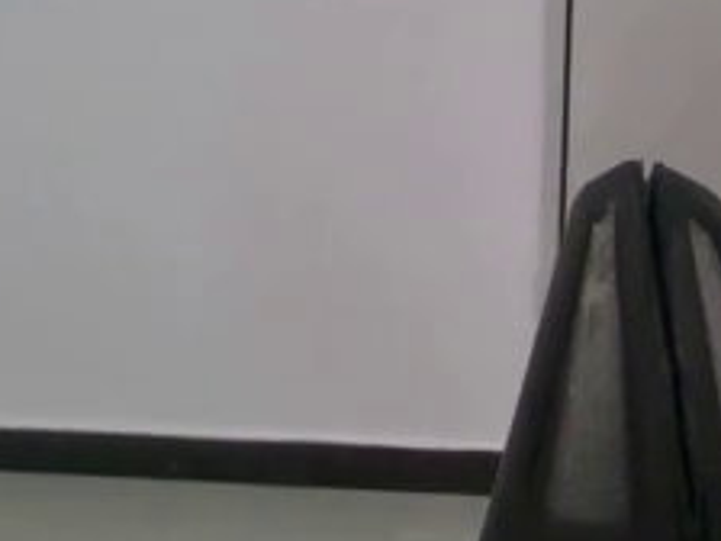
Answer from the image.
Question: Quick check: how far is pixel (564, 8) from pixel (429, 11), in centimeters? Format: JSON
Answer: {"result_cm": 32.1}

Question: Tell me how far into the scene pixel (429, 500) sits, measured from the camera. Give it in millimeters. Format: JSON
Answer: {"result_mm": 1052}

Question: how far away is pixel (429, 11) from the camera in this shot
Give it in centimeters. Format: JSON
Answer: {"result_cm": 71.6}

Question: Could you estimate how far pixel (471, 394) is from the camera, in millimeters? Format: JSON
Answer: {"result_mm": 969}

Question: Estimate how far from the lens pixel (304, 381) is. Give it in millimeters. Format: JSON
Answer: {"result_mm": 992}

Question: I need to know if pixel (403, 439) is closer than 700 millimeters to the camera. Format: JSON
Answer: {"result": false}

